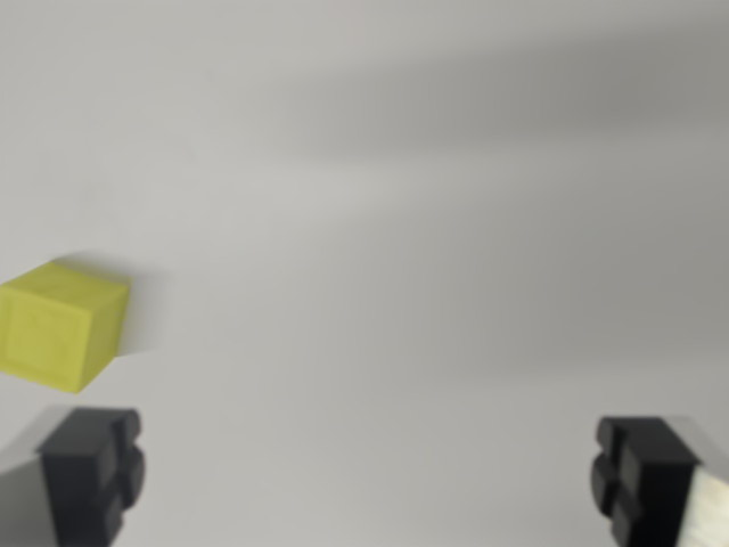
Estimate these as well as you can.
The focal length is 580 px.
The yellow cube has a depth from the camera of 13.0 in.
